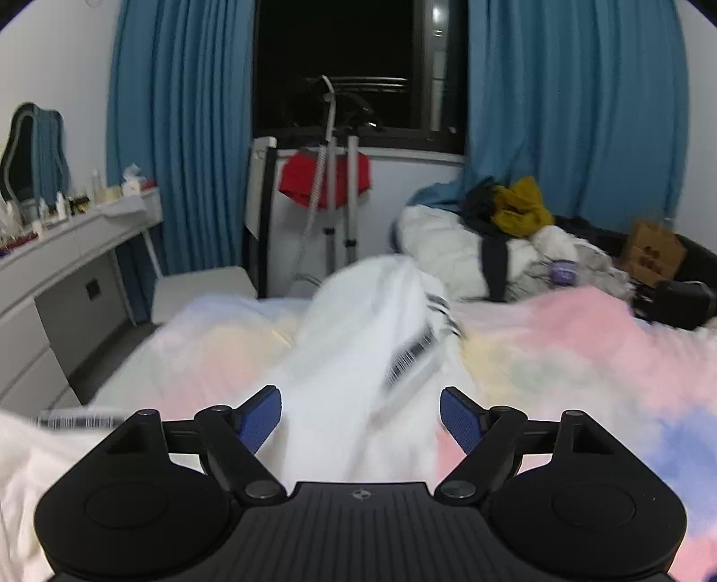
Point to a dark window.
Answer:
(341, 63)

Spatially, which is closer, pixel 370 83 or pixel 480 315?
pixel 480 315

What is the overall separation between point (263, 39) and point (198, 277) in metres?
1.29

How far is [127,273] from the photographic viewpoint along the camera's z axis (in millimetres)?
1614

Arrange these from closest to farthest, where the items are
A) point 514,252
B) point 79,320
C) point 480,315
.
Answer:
1. point 480,315
2. point 514,252
3. point 79,320

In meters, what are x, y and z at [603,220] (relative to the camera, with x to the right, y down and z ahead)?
(1.295, -0.480, 1.417)

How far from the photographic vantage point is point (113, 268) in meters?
1.53

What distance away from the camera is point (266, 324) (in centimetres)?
50.5

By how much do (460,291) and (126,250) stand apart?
178.4cm

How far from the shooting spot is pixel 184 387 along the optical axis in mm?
378

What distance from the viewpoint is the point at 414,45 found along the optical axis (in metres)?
1.29

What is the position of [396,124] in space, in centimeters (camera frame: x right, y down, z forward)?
(17.0, -94.0, 151.5)

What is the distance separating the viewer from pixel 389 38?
4.225 feet

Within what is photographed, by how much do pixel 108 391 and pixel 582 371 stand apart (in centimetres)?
69.3

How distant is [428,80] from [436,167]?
491mm

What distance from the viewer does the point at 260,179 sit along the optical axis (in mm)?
1078

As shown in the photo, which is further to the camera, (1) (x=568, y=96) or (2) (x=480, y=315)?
(1) (x=568, y=96)

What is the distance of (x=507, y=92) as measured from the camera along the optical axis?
1162 millimetres
